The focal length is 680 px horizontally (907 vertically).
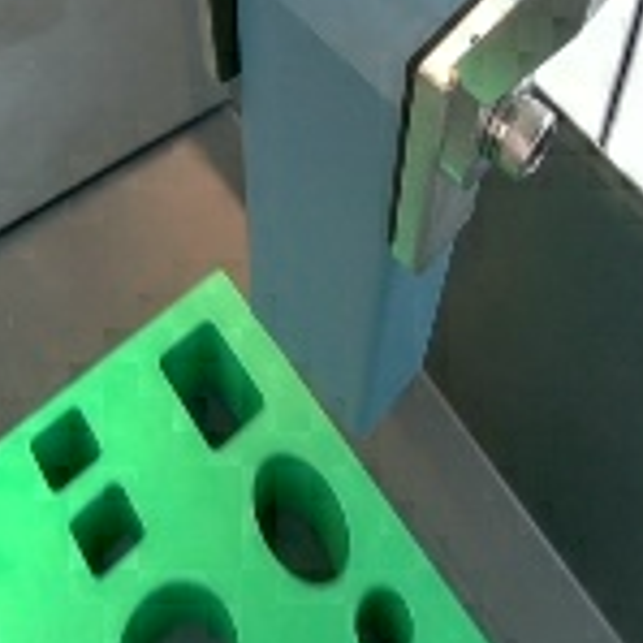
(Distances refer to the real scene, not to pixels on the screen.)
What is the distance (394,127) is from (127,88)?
394 millimetres

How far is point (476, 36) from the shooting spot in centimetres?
11.2

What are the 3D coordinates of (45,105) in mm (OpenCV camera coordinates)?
(-187, -110, 443)

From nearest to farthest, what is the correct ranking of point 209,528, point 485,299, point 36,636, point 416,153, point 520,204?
point 416,153 → point 36,636 → point 209,528 → point 520,204 → point 485,299

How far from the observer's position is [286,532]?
0.370m

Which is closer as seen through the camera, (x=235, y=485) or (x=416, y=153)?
(x=416, y=153)

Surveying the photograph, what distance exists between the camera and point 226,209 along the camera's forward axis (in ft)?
1.536

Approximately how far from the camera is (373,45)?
12.2 cm

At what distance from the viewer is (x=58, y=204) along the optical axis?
17.85 inches

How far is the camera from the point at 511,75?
10.5 cm

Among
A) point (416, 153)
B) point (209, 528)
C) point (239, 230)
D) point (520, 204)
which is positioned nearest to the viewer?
point (416, 153)

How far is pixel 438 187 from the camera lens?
0.399 feet

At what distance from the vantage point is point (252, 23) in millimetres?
138

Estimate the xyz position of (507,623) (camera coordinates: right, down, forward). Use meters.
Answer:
(0.098, 0.120, 0.368)

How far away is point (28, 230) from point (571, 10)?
0.418m

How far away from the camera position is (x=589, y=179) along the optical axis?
1.069ft

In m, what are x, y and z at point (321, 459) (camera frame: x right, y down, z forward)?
(0.000, 0.051, 0.341)

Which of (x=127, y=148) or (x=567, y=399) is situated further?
(x=127, y=148)

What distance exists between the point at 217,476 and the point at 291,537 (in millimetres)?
59

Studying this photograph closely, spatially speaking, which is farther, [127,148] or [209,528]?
[127,148]

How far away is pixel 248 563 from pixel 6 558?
0.357 ft

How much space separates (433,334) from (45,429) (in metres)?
0.225

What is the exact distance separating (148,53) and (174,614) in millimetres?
295
